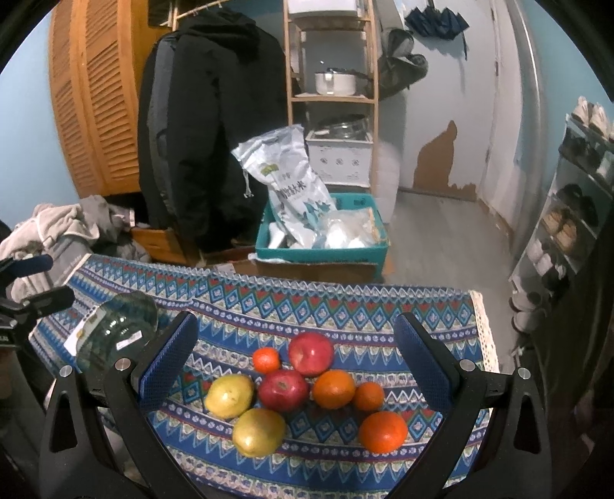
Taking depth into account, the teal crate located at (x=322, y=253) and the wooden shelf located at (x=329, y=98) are 50.7 cm apart.
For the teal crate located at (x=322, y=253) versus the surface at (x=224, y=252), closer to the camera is the teal crate located at (x=322, y=253).
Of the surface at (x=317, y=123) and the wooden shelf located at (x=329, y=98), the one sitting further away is the surface at (x=317, y=123).
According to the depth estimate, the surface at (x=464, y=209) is 136.1 cm from the camera.
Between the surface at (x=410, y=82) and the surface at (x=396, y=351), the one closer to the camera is the surface at (x=396, y=351).
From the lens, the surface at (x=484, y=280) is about 88.1 cm away.
